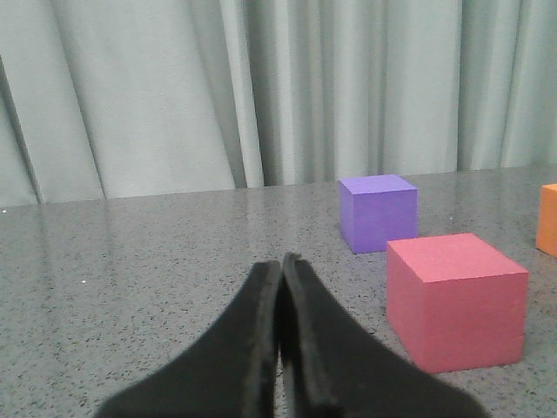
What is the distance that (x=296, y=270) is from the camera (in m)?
0.110

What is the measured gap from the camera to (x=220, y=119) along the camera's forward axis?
2.168ft

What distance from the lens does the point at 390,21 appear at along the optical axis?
64.2 cm

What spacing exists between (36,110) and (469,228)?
0.585m

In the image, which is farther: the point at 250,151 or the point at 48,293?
the point at 250,151

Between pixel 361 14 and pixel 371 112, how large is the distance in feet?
0.484

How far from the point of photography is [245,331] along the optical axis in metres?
0.079

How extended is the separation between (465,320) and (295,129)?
45.5 centimetres

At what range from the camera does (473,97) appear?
668 mm

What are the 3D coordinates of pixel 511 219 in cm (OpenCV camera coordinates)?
(25.3, 3.2, 47.0)

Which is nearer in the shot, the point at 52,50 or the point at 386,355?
the point at 386,355

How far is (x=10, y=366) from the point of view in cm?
27.9

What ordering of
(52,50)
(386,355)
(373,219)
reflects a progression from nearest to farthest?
(386,355) < (373,219) < (52,50)

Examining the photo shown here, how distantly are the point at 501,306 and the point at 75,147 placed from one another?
58.9cm

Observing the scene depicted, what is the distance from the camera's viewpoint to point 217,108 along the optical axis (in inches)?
25.80

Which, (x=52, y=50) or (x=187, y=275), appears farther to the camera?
(x=52, y=50)

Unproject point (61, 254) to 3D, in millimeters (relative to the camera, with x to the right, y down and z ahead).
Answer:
(-230, 69, 454)

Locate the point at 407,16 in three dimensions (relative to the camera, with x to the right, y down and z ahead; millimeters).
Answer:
(187, -252, 625)

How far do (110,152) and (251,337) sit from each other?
2.068ft

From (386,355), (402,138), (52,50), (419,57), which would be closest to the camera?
(386,355)

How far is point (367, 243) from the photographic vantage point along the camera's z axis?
15.96 inches

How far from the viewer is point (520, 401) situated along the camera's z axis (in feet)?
0.739

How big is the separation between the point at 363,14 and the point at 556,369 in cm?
51.2
